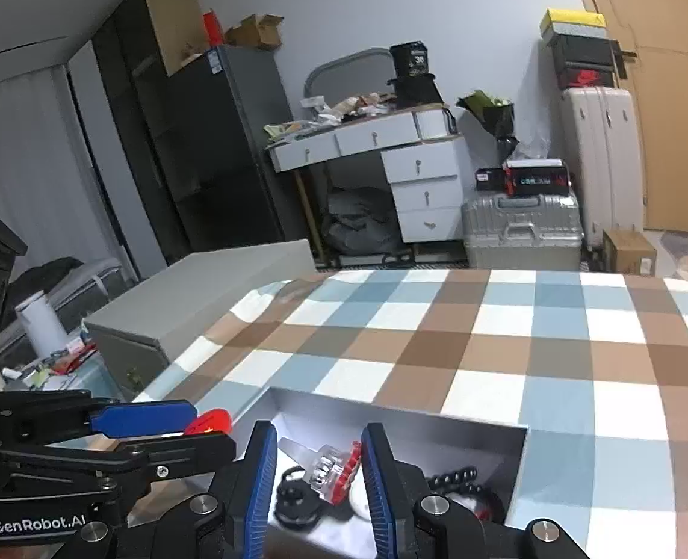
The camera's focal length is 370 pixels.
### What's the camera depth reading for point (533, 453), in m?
Close to 0.21 metres.

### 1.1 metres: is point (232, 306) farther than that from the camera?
no

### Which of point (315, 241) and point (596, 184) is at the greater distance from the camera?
Point (315, 241) sits farther back.

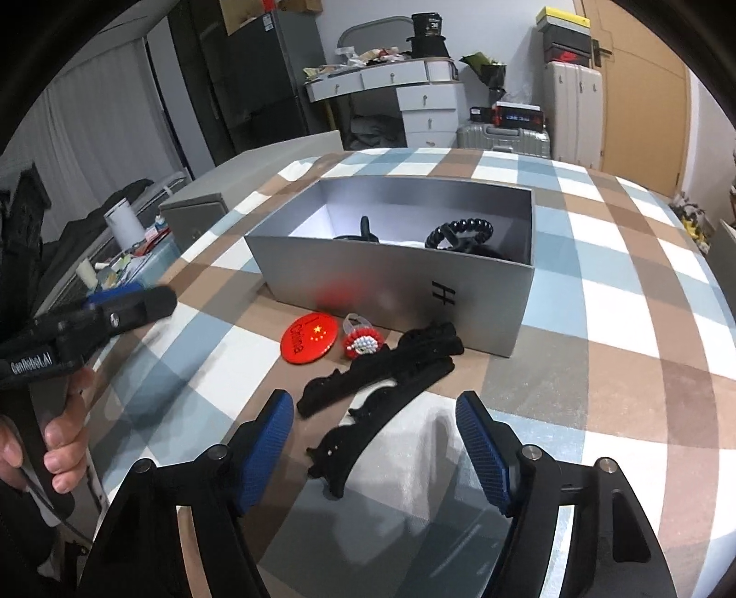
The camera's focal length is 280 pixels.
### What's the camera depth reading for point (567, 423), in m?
Close to 0.12 metres.

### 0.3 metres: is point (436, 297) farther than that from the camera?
no

